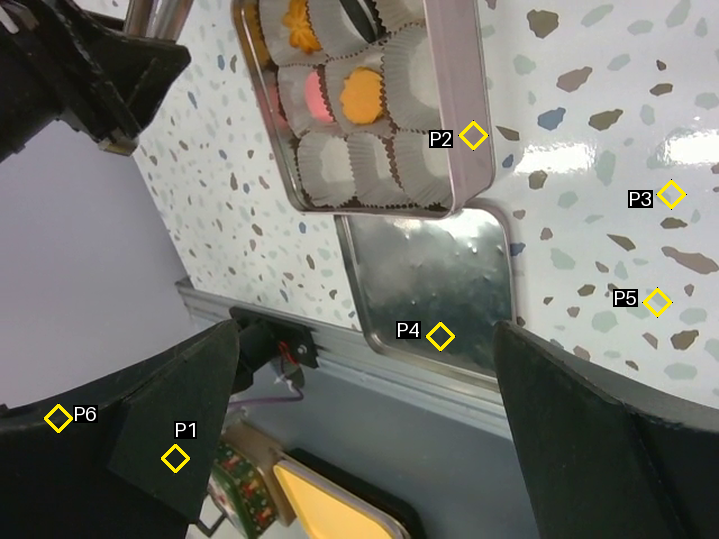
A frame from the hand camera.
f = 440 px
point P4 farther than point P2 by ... 5.8 inches
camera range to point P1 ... 4.0 inches
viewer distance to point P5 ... 11.7 inches
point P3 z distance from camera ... 10.3 inches
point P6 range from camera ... 2.7 inches
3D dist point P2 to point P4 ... 8.4 inches
